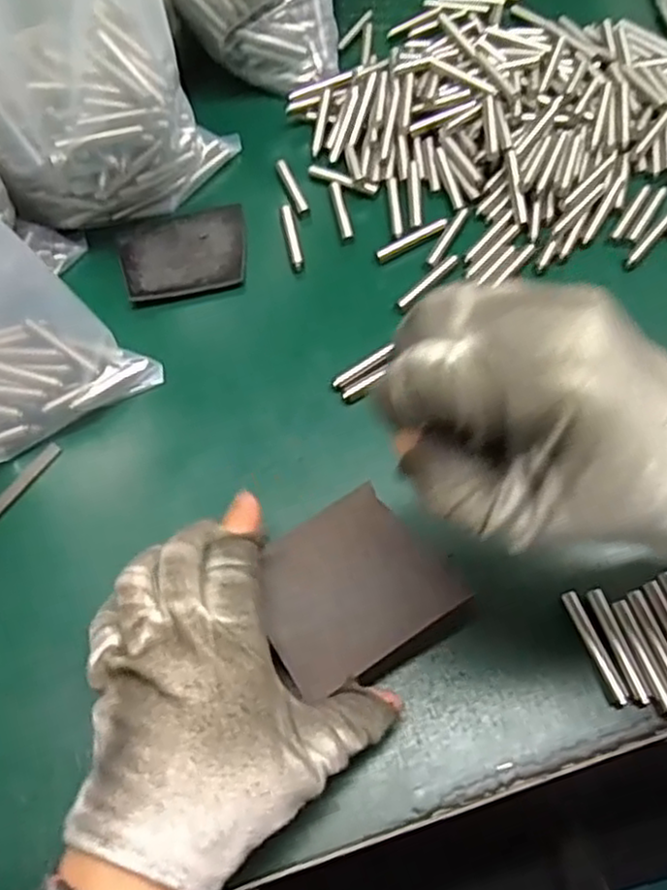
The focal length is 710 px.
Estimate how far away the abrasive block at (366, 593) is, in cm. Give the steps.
Opposite edges: (278, 664), (447, 558)
Physical size ≈ 8.6 cm
Size in pixels = √((447 − 278)² + (664 − 558)²) = 199 px
Distance = focal length × physical size ÷ size in pixels = 710 × 8.6 ÷ 199 = 30.7 cm
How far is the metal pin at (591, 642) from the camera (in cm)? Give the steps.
Opposite edges: (568, 592), (624, 706)
Physical size ≈ 5.4 cm
Size in pixels = √((624 − 568)² + (706 − 592)²) = 127 px
Distance = focal length × physical size ÷ size in pixels = 710 × 5.4 ÷ 127 = 30.2 cm
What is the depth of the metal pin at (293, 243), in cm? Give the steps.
Opposite edges: (284, 204), (300, 273)
Physical size ≈ 4.2 cm
Size in pixels = √((300 − 284)² + (273 − 204)²) = 71 px
Distance = focal length × physical size ÷ size in pixels = 710 × 4.2 ÷ 71 = 42.0 cm
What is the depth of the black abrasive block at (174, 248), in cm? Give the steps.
Opposite edges: (121, 268), (245, 242)
Physical size ≈ 7.6 cm
Size in pixels = √((245 − 121)² + (268 − 242)²) = 127 px
Distance = focal length × physical size ÷ size in pixels = 710 × 7.6 ÷ 127 = 42.5 cm
